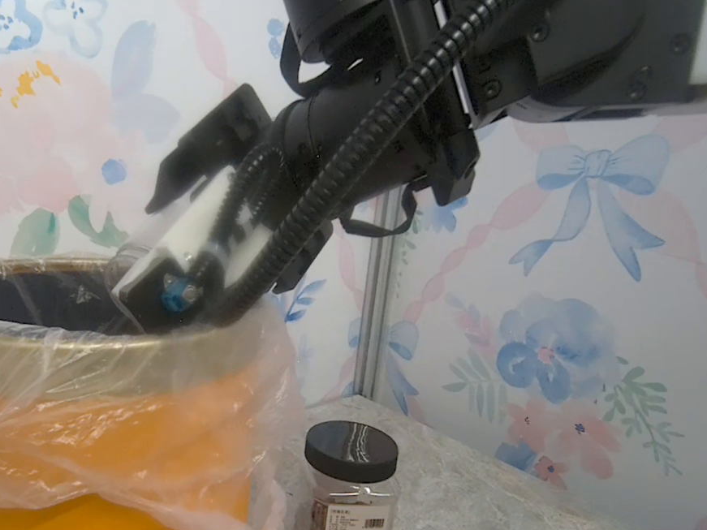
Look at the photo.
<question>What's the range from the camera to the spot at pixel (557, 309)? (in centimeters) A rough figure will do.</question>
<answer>Depth: 81 centimeters.</answer>
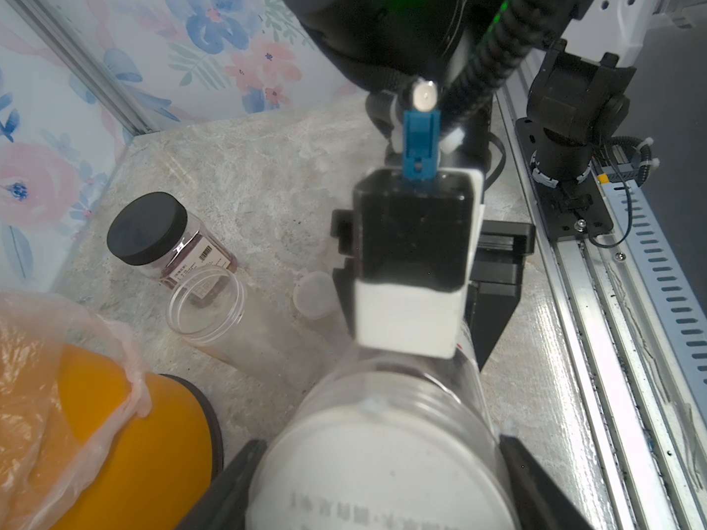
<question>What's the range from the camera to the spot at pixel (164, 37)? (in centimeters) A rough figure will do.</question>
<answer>Depth: 62 centimeters.</answer>
